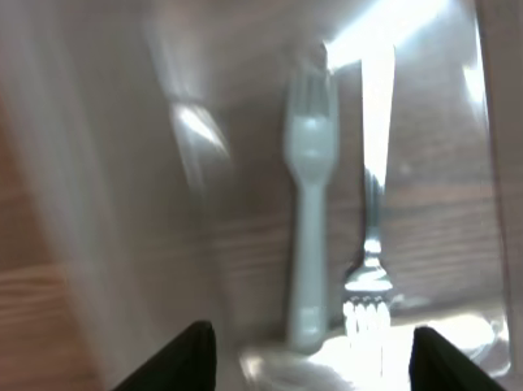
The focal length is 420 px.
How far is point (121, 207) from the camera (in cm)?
23.8
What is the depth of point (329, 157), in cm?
23.0
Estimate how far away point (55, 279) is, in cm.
24.9
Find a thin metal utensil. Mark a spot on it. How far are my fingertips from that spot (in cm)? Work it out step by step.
Where the fingertips would meet: pixel (310, 340), depth ≈ 9.5 cm
Thin metal utensil: pixel (367, 287), depth ≈ 24.8 cm
Forward = object depth - fingertip depth = 24.8 - 9.5 = 15.3 cm
Right of the fingertips ≈ 3.2 cm
Down from the fingertips ≈ 2.3 cm
Total distance = sqrt(forward^2 + right^2 + down^2) = sqrt(15.3^2 + 3.2^2 + 2.3^2) = 15.8 cm
